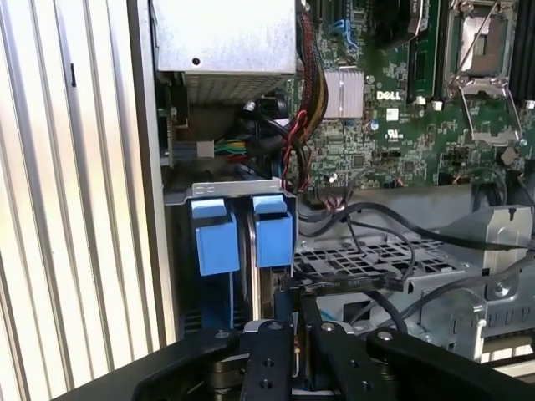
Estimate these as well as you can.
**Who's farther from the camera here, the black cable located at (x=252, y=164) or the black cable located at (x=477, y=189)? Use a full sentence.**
Of the black cable located at (x=252, y=164) and the black cable located at (x=477, y=189), the one with the larger depth is the black cable located at (x=477, y=189).

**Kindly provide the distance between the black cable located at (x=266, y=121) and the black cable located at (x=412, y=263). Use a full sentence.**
In the real scene, the black cable located at (x=266, y=121) and the black cable located at (x=412, y=263) are separated by 6.5 inches, point to point.

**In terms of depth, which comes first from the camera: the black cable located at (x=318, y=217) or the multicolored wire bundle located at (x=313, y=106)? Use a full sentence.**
Of the black cable located at (x=318, y=217) and the multicolored wire bundle located at (x=313, y=106), the camera is closer to the multicolored wire bundle.

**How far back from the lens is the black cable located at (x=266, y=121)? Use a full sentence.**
In this image, the depth of the black cable located at (x=266, y=121) is roughly 8.9 inches.

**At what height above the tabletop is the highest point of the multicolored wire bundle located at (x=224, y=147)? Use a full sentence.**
The top of the multicolored wire bundle located at (x=224, y=147) is 4.2 inches above the tabletop.

